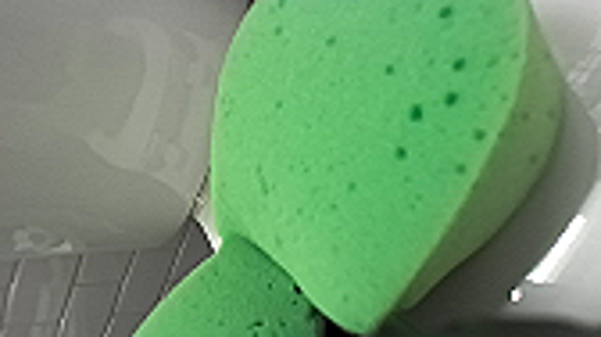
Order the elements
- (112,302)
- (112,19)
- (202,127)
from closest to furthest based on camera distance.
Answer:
(112,19)
(202,127)
(112,302)

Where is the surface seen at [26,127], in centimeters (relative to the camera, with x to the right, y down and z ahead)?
(-19.5, -3.2, 22.8)

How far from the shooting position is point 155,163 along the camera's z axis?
0.30 meters

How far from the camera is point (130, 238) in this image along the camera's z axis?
1.124 ft

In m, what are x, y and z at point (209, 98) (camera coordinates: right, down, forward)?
(-0.080, -0.070, 0.302)

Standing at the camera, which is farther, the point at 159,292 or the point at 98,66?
the point at 159,292

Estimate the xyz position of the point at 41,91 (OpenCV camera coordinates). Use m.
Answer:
(-0.182, -0.058, 0.225)

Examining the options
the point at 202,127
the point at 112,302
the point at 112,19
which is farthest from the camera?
the point at 112,302

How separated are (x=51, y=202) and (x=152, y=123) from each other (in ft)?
0.35

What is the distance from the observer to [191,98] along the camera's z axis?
293 mm

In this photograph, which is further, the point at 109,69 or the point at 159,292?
the point at 159,292

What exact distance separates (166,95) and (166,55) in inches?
1.31

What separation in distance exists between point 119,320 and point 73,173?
18.76 inches

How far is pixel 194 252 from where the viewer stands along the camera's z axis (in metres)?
0.64

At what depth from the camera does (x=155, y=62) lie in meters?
0.27

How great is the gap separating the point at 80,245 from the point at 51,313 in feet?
1.07

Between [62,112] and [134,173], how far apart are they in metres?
0.08

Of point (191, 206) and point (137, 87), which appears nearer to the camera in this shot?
point (137, 87)

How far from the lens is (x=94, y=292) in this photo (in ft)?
1.81

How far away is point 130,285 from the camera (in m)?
0.59

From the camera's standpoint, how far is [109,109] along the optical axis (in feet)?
0.84

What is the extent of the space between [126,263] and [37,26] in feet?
1.51

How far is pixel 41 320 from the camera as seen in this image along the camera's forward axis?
0.52 metres
